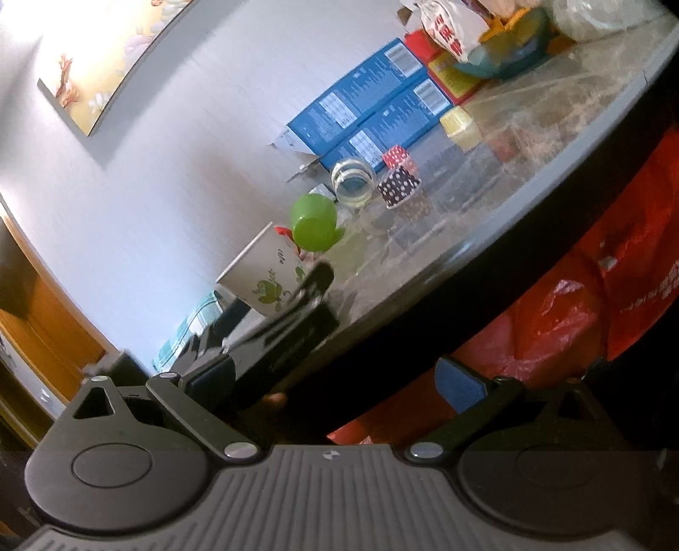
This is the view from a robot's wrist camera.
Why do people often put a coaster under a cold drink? To protect the table from moisture
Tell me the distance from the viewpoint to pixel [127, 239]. 93.4 cm.
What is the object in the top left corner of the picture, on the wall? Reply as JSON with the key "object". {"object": "a picture hanging on the wall"}
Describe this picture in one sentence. A tilted view past a dark gripper shows a shiny stone-look table holding cups, blue boxes and other small items, with red plastic below its edge and a picture on the pale wall behind.
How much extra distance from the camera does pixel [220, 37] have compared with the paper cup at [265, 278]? 45.0 cm.
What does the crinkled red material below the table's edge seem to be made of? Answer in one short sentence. It seems to be made of thin plastic, like a bag.
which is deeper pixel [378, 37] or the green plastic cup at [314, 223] Pixel [378, 37].
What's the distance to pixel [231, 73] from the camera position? 73.2 cm.
